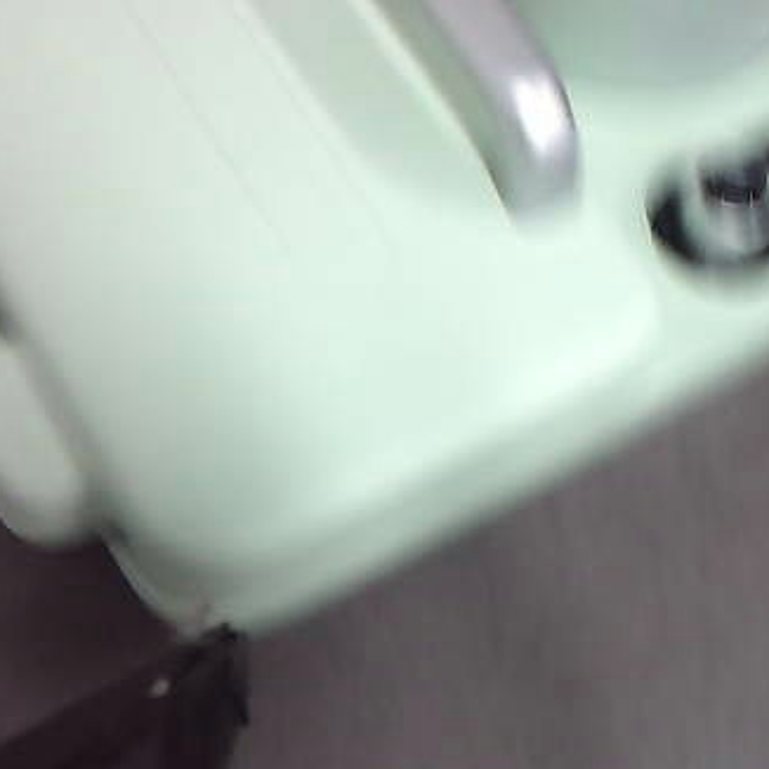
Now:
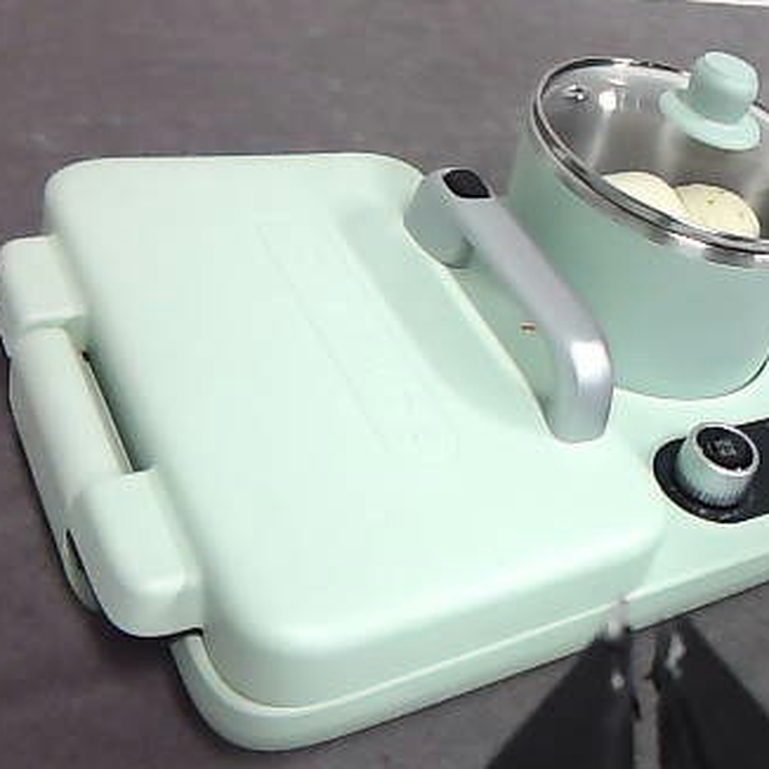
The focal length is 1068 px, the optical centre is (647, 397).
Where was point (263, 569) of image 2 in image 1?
[169, 471]
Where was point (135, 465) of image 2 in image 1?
[3, 331]
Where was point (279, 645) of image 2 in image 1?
[204, 561]
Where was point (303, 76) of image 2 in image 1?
out of view
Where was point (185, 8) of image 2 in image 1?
out of view
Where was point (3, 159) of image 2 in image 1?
out of view
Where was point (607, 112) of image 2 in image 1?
out of view
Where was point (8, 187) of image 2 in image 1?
out of view
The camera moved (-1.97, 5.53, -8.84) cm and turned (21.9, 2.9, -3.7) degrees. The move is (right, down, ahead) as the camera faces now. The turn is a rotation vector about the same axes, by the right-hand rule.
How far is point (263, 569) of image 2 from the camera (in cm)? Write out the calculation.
Same point in image 1: (169, 471)
Lens distortion: small
With the camera's turn undone = (169, 471) rotated by (-21.9, -2.9, 3.7) degrees = (29, 883)
Disparity in y = 883 - 569 = 314 px
Pixels from centre = 883 - 397 = 486 px
Depth = (focal length * move down - pixels from centre * move ahead) / disparity = (1068 * 5.53 - 486 * (-8.84)) / 314 = (5906.04 - (-4296.24)) / 314 = 10202.28 / 314 = 32.5 cm
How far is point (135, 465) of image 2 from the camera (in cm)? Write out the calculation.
Same point in image 1: (3, 331)
Lens distortion: small
With the camera's turn undone = (3, 331) rotated by (-21.9, -2.9, 3.7) degrees = (-112, 708)
Disparity in x = -112 - 135 = -247 px
Pixels from centre = -112 - 647 = -759 px
Depth = (focal length * move right - pixels from centre * move ahead) / disparity = (1068 * (-1.97) - (-759) * (-8.84)) / (-247) = (-2103.96 - 6709.56) / (-247) = -8813.52 / (-247) = 35.7 cm
